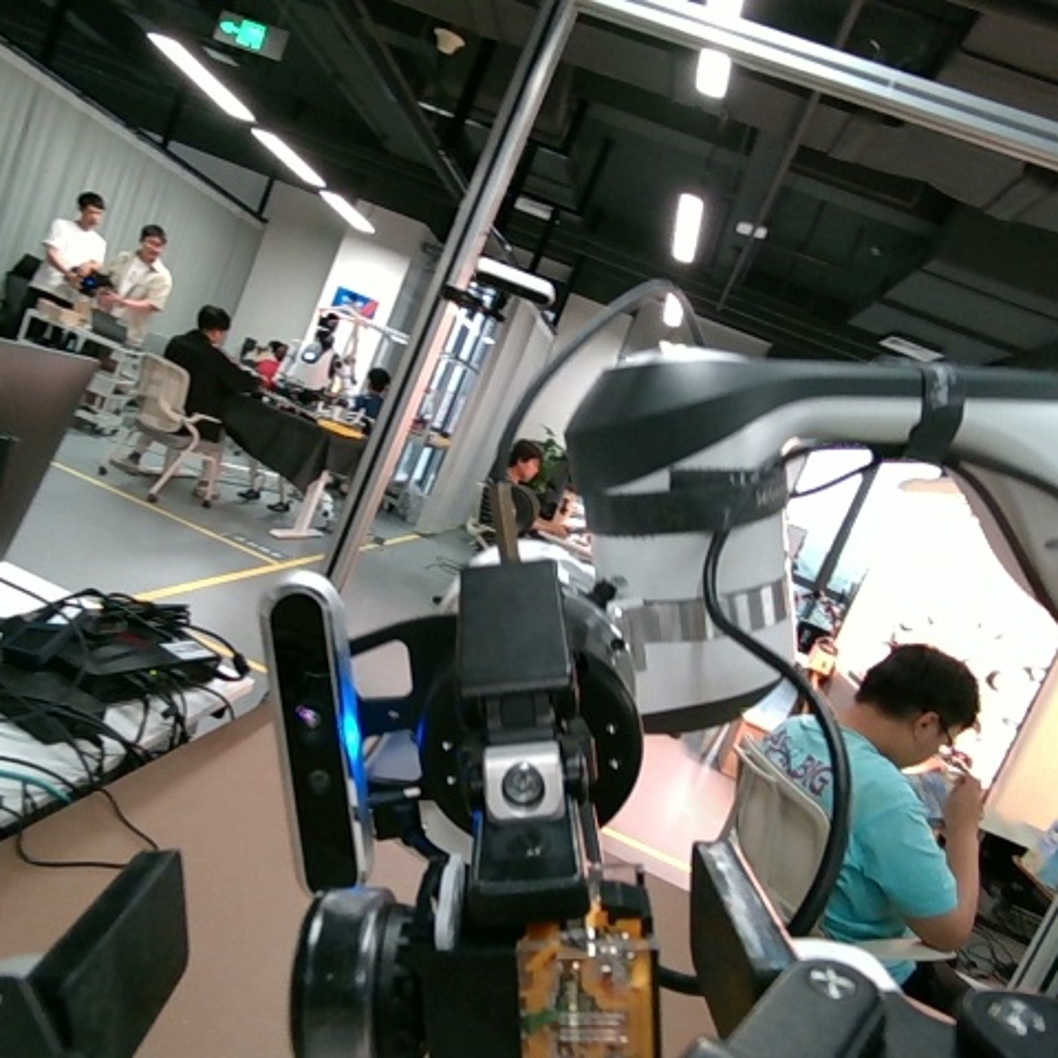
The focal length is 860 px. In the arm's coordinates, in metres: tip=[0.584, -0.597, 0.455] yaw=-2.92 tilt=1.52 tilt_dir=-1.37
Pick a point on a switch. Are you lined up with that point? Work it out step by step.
Switch: pixel (580, 986)
Where the gripper would land if lowered vertically: below the image
Gap right in the image ≈ 0.037 m
Gap up in the image ≈ 0.005 m
Image right, in the arm's axes = (cos(yaw), sin(yaw)) = (cos(-2.92), sin(-2.92)) = (-0.976, -0.220)
Image up, in the arm's axes = (-sin(yaw), cos(yaw)) = (0.220, -0.976)
Move = gap right × image right + gap up × image up = 0.037 × (-0.976, -0.220) + 0.005 × (0.220, -0.976) = (-0.035, -0.013) m
Target = tip + move = (0.584, -0.597) + (-0.035, -0.013) = (0.549, -0.610) m
Distance to move = √((-0.035)² + (-0.013)²) = 0.037 m
Lined up (within 0.02 m)? 0.037 ≥ 0.02, so no
